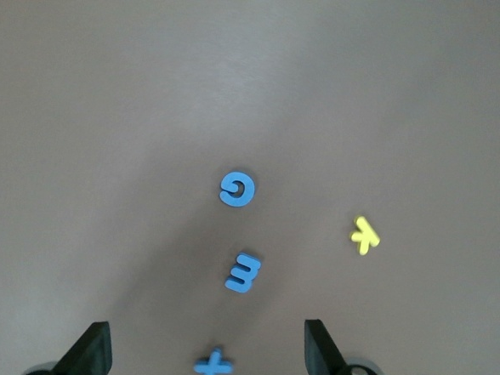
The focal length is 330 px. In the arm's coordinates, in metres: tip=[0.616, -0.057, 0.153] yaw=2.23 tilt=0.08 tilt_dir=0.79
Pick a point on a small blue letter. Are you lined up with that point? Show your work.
Small blue letter: pixel (229, 184)
Where the gripper would land: (215, 236)
Offset right in the image ~ 0.013 m
Offset up in the image ~ 0.052 m
Image right, in the arm's axes = (cos(yaw), sin(yaw)) = (cos(2.23), sin(2.23)) = (-0.612, 0.790)
Image up, in the arm's axes = (-sin(yaw), cos(yaw)) = (-0.790, -0.612)
Move = offset right * image right + offset up * image up = 0.013 * (-0.612, 0.790) + 0.052 * (-0.790, -0.612) = (-0.049, -0.022) m
Goal = tip + move = (0.616, -0.057) + (-0.049, -0.022) = (0.567, -0.079) m
Length of the move = sqrt((-0.049)**2 + (-0.022)**2) = 0.054 m
Lined up (within 0.02 m)? 0.054 >= 0.02, so no
